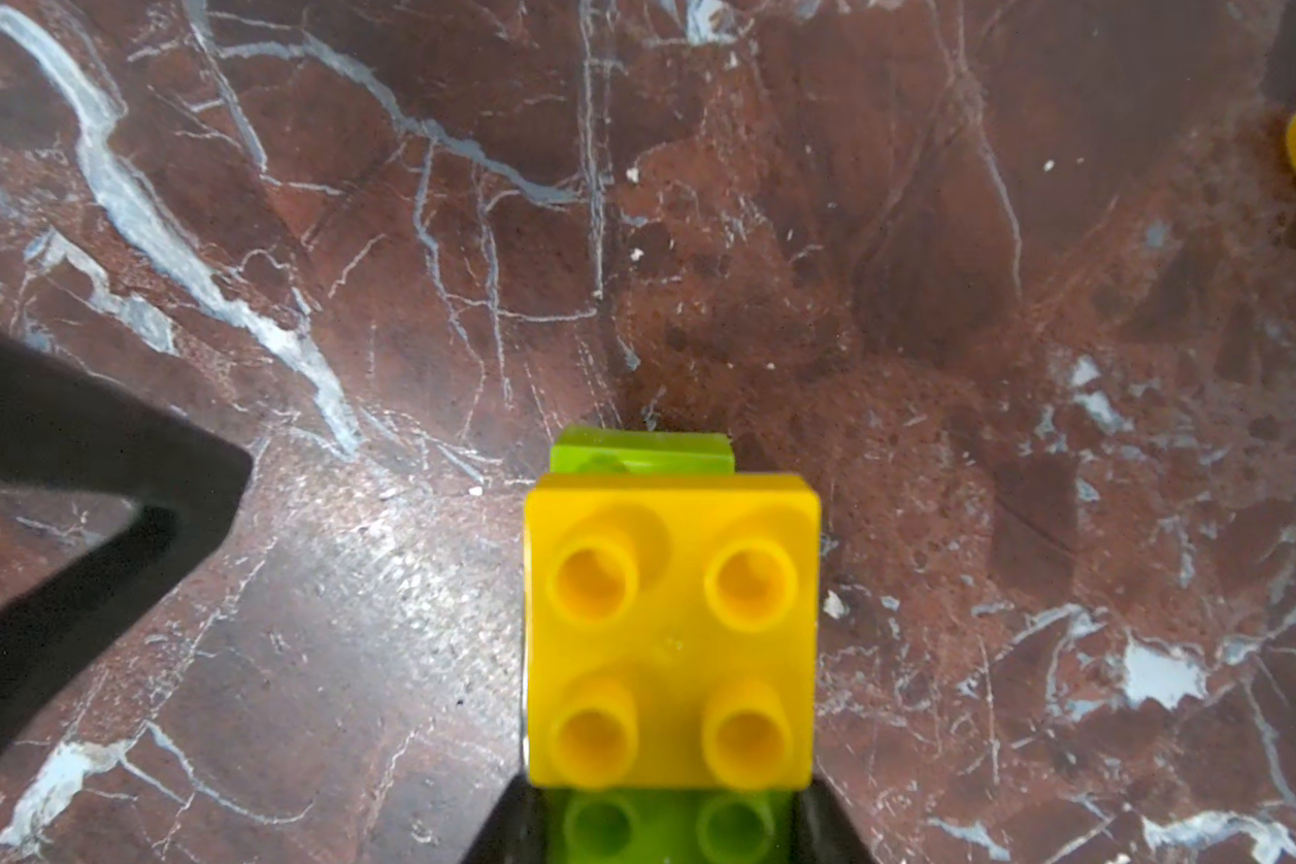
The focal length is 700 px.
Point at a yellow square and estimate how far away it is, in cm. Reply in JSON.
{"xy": [667, 563], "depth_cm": 7.5}
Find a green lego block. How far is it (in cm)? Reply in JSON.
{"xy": [667, 863], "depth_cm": 8.2}
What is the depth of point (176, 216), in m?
0.152
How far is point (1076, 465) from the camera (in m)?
0.157
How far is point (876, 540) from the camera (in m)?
0.160
